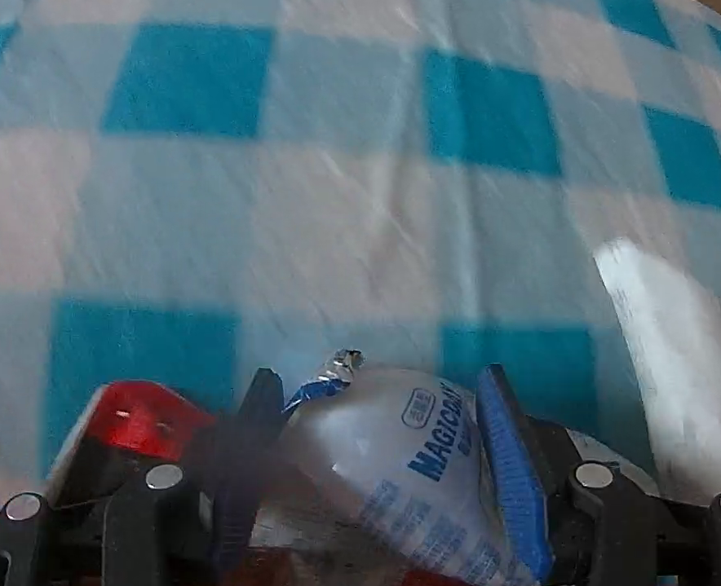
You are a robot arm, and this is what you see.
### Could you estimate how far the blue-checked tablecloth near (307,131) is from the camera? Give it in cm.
16.0 centimetres

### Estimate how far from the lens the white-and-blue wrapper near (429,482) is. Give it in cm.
10.1 centimetres

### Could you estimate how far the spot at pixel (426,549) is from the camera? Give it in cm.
9.7 centimetres

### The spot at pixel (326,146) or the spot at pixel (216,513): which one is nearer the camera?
The spot at pixel (216,513)

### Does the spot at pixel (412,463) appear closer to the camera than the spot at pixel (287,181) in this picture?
Yes

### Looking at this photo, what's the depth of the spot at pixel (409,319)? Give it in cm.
14.7 centimetres

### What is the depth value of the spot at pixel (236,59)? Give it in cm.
16.4 centimetres

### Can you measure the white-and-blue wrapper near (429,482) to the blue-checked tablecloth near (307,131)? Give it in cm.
11.6 centimetres

